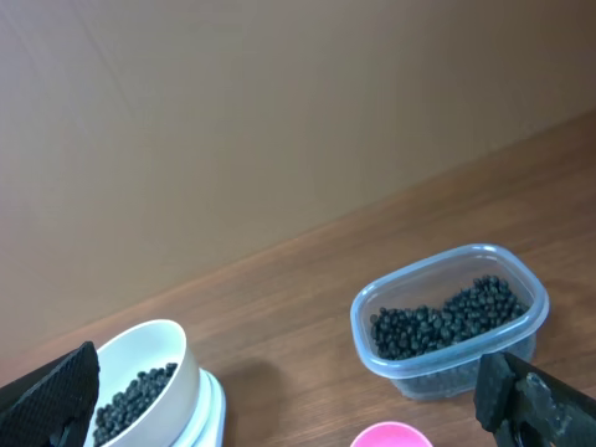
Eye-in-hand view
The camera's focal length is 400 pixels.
left or right from the gripper to the white bowl at (150,345) - left
the white bowl at (150,345) approach depth from the jaw tips - 12.2 inches
